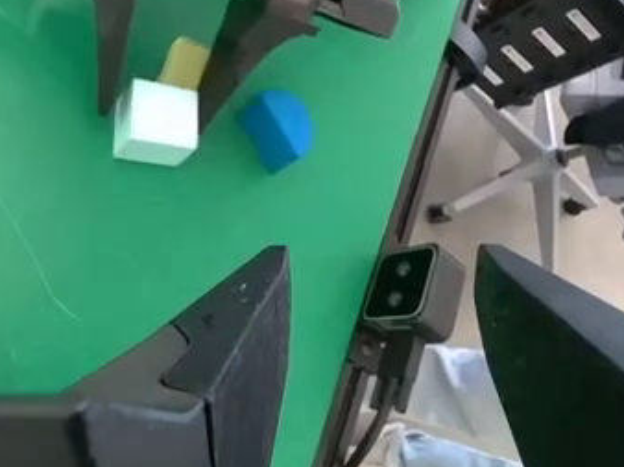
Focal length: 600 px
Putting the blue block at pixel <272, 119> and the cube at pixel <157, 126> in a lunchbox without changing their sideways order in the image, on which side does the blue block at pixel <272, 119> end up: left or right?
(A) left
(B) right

(B)

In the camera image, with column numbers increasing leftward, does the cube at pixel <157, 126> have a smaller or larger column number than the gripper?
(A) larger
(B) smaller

(A)

